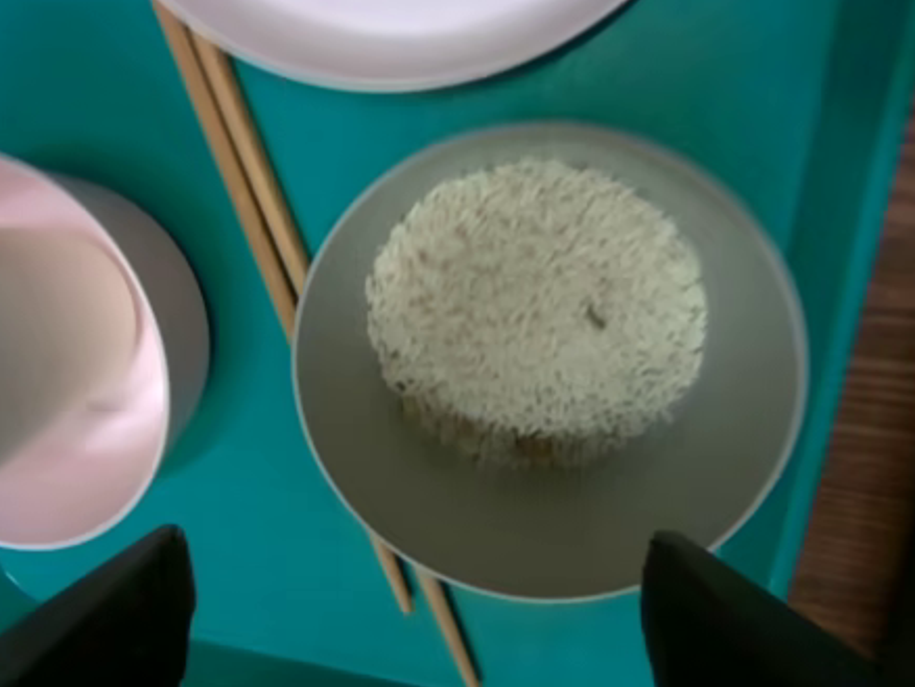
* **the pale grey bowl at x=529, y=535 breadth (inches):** 5
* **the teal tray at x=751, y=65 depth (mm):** 178
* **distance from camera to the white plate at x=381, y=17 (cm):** 19
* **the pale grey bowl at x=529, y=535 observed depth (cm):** 20
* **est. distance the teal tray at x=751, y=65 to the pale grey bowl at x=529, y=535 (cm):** 14
